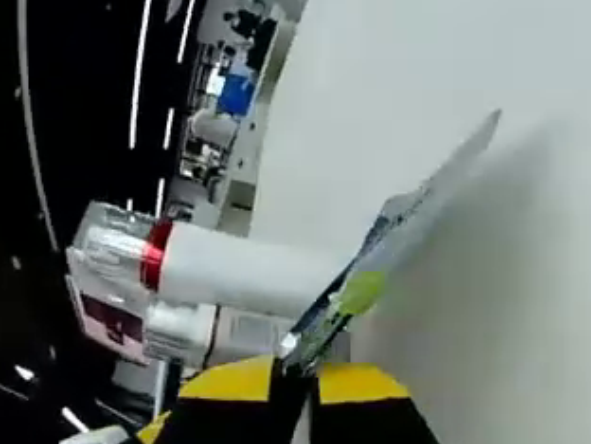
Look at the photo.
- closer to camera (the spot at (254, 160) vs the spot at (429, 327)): The spot at (429, 327)
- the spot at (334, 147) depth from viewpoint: 37 centimeters
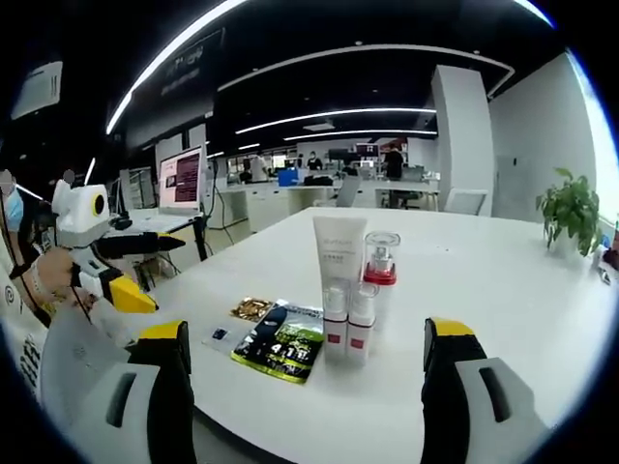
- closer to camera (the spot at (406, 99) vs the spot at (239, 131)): The spot at (406, 99)
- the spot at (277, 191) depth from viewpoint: 278 centimeters
